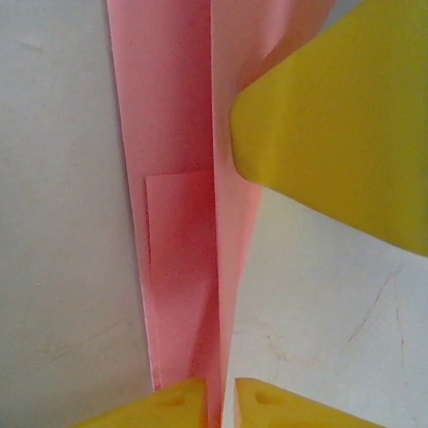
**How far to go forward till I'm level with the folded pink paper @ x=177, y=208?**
About 1.8 cm along the axis.

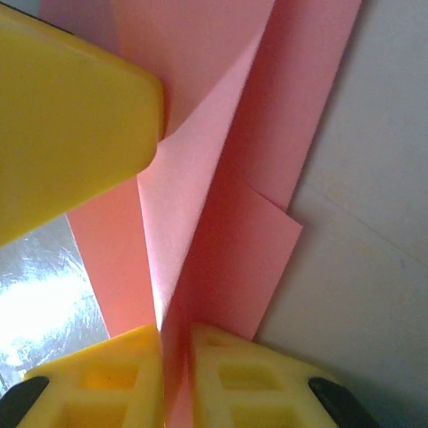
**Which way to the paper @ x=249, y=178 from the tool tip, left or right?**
right

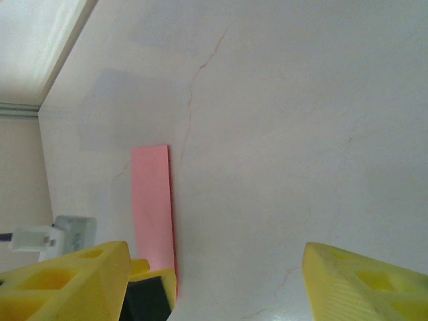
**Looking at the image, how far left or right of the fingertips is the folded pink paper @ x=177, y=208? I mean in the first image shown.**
About 1.0 cm to the left.

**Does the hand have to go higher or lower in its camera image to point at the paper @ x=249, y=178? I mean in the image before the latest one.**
Up, in its own frame.

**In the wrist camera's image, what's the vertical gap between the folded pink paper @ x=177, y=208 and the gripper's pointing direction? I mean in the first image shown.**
4.0 cm up.

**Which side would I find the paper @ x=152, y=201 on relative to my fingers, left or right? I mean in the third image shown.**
I'm going with left.

